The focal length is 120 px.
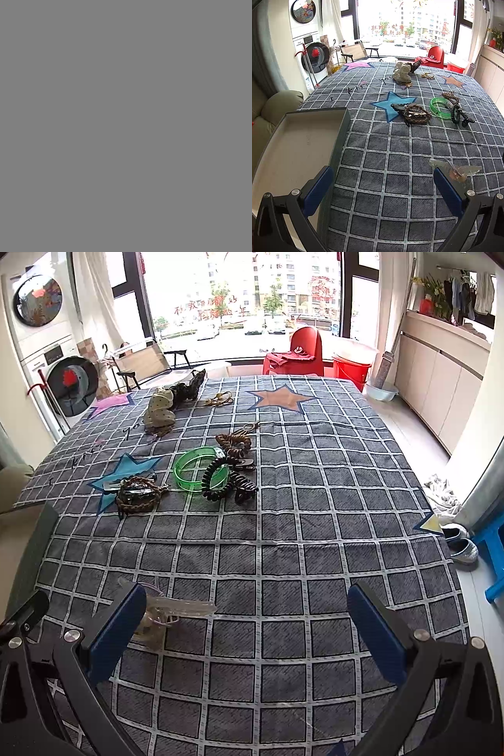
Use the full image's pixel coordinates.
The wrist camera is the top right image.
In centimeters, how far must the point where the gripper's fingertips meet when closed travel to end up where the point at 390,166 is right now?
7.5

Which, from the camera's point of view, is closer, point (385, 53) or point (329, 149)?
point (329, 149)

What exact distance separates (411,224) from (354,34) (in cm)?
242.6

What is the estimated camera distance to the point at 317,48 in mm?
1318

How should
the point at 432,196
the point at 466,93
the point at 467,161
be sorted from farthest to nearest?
the point at 466,93, the point at 467,161, the point at 432,196

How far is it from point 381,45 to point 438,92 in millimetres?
2008

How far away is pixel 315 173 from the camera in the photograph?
185 millimetres

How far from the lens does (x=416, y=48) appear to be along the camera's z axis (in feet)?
5.729

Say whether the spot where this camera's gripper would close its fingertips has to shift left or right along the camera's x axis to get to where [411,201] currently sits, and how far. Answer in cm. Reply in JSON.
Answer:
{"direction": "right", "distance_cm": 4.7}

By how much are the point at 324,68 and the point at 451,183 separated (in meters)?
2.030

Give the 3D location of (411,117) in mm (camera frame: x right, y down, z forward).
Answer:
(77, -21, 271)

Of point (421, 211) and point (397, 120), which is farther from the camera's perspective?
point (397, 120)

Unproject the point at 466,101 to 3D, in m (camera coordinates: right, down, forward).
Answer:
(0.303, -0.091, 0.325)

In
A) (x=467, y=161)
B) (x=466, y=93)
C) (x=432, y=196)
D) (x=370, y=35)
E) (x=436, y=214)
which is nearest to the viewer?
(x=436, y=214)

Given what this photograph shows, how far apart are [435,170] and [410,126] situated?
0.169m

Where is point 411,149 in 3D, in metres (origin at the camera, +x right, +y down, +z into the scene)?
(0.063, 0.044, 0.217)

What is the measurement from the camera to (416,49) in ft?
5.768

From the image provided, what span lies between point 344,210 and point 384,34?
7.648 feet

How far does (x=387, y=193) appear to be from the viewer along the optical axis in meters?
0.164

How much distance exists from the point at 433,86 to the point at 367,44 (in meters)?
2.050

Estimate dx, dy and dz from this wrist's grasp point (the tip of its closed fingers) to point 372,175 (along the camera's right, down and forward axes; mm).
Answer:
(-13, 40, 58)

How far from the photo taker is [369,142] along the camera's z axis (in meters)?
0.234

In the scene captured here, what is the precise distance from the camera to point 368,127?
10.31 inches

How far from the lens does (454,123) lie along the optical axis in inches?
9.87

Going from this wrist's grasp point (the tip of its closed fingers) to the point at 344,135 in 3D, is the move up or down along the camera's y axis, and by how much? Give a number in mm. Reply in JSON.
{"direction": "up", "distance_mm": 23}

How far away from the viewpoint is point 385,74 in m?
0.464

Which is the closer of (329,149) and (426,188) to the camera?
(426,188)
